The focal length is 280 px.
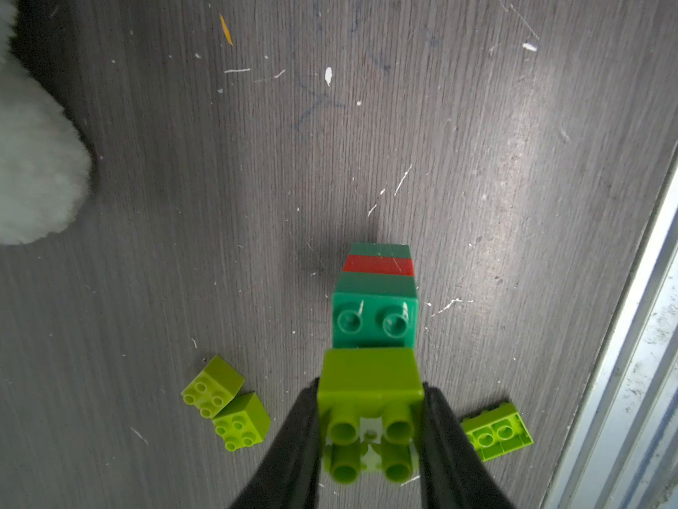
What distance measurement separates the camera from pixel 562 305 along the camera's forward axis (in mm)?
188

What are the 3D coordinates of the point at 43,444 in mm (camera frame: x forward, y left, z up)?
(314, 287, -173)

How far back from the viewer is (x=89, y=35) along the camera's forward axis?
186 mm

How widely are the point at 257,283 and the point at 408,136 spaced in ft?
0.476

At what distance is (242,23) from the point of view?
0.169m

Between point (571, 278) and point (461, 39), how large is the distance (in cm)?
16.1

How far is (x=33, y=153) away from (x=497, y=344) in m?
0.303

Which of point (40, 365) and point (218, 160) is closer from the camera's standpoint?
point (218, 160)

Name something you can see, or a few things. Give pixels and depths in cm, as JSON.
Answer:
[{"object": "loose square bricks", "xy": [242, 420], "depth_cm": 23.6}, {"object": "lime-green studded square brick", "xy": [371, 382], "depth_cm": 8.5}]

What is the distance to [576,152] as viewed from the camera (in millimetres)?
158

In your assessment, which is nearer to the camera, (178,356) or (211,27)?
(211,27)

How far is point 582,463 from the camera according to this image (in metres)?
0.226

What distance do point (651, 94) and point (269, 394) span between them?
0.325 m

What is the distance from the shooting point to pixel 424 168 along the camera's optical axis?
176mm

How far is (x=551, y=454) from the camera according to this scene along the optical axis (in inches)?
8.99

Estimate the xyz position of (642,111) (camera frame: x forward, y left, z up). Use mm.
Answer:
(146, -176, 78)

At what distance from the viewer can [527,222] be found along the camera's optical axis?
17.5 centimetres

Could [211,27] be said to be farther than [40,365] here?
No
